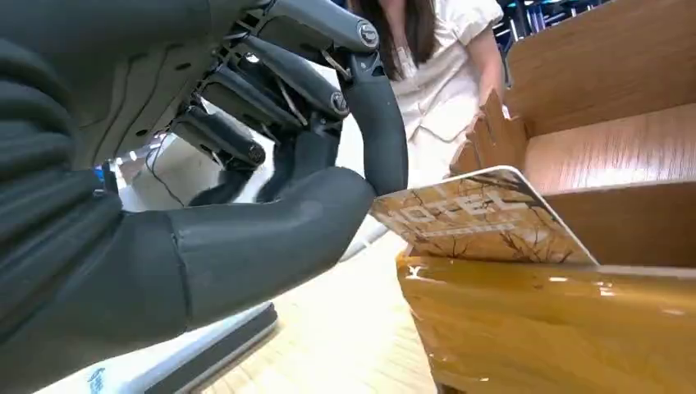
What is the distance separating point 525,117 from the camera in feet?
0.707

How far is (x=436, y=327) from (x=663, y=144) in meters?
0.138

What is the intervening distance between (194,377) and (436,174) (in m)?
0.691

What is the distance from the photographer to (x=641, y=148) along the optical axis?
0.166 metres

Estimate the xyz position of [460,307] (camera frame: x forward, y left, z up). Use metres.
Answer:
(0.117, -0.036, -0.036)

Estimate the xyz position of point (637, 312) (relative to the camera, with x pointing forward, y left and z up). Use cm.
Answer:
(8.2, -6.7, -2.7)

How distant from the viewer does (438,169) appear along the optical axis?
823 mm

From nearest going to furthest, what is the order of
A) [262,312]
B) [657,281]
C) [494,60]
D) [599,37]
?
[657,281] < [599,37] < [262,312] < [494,60]

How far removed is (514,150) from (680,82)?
80mm

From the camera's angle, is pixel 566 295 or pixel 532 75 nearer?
pixel 566 295

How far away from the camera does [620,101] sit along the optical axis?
0.186m

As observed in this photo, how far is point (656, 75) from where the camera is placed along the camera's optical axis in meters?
0.173

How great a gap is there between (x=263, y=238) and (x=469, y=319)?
75 mm

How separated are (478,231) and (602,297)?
1.33 inches

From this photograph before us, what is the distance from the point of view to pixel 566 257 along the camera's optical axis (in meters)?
0.093

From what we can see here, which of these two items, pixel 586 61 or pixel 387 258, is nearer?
pixel 586 61

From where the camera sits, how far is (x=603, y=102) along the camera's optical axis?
0.190 m

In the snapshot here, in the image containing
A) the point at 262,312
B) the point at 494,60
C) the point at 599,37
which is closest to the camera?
the point at 599,37

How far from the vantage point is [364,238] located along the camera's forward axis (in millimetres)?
367

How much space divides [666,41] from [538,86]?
0.057 meters

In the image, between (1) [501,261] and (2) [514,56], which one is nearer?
(1) [501,261]

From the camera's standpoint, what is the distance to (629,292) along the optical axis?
8.3 centimetres

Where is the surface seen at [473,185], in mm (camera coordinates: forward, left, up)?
(87, -30, 3)
